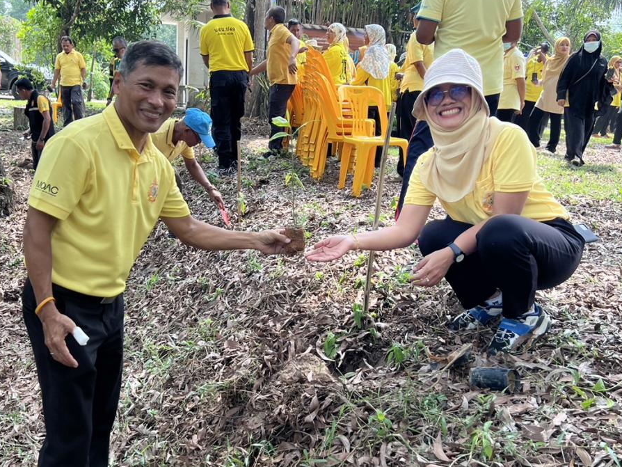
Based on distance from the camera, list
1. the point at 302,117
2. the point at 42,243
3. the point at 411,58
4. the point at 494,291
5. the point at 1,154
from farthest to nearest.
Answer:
the point at 1,154, the point at 302,117, the point at 411,58, the point at 494,291, the point at 42,243

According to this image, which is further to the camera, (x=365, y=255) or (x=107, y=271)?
(x=365, y=255)

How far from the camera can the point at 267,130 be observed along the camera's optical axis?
37.7 ft

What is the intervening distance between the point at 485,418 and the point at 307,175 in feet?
15.7

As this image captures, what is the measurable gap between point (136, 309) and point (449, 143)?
10.1 feet

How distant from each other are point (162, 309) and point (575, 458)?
3245 millimetres

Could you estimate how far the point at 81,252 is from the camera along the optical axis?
2.13 m

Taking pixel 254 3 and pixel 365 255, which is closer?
pixel 365 255

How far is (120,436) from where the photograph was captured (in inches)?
132

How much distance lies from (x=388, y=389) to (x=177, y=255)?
10.5 ft

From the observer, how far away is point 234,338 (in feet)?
12.4

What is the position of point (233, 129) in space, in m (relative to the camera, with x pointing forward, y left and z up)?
(7.22, 0.94, 1.25)

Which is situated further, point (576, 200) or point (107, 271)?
point (576, 200)

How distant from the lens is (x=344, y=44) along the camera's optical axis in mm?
8271

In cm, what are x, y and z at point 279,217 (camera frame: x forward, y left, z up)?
(547, 29, 14)

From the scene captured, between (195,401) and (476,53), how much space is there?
3009 millimetres

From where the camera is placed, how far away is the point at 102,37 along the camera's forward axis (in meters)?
16.9

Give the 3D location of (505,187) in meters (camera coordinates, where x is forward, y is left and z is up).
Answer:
(2.86, -0.88, 0.21)

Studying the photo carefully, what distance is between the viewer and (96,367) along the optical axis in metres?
2.43

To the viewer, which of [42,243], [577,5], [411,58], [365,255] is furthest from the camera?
[577,5]

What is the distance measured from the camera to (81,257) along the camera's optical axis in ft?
7.01

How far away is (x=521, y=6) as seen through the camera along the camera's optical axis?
4578mm

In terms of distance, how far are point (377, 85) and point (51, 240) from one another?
619 centimetres
